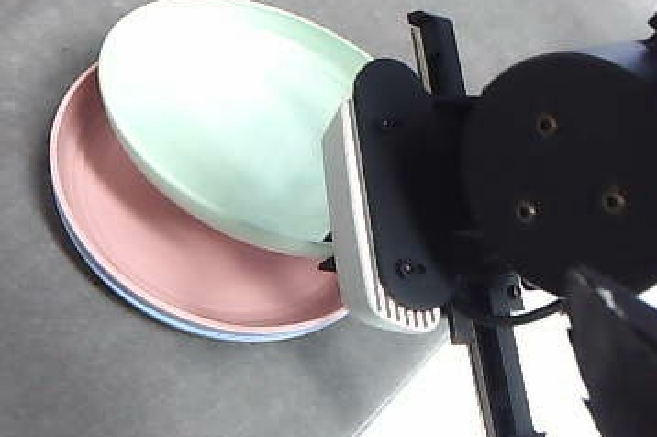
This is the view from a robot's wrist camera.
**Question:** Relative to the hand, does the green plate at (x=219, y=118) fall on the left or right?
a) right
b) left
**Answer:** b) left

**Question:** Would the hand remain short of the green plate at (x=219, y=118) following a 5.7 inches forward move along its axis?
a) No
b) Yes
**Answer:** b) Yes

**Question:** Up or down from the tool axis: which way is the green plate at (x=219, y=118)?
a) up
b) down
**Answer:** b) down

